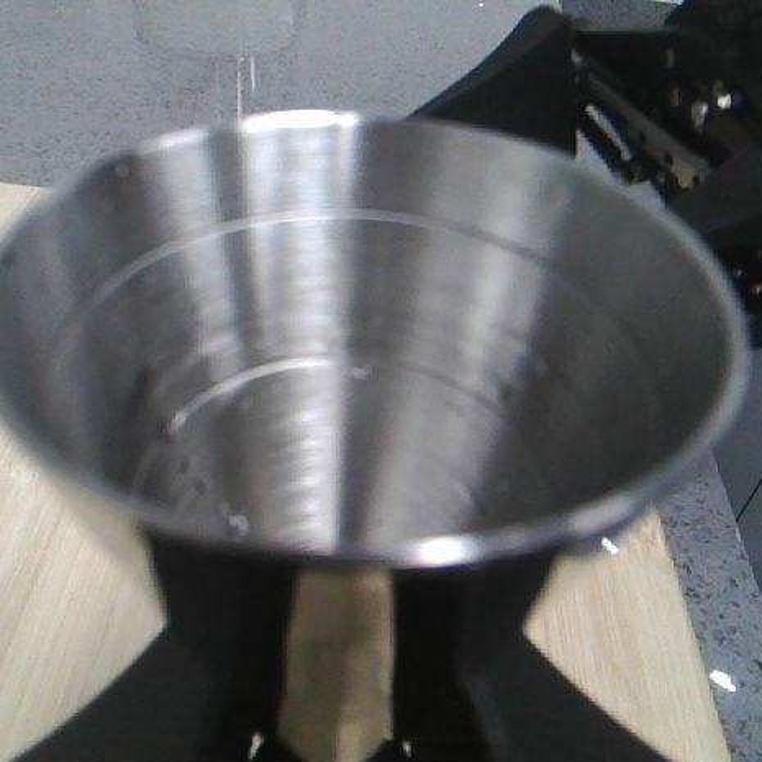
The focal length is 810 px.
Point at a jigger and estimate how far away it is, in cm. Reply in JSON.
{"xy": [364, 364], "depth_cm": 11.2}
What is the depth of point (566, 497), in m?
0.096
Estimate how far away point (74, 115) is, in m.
0.434
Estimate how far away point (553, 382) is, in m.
0.097
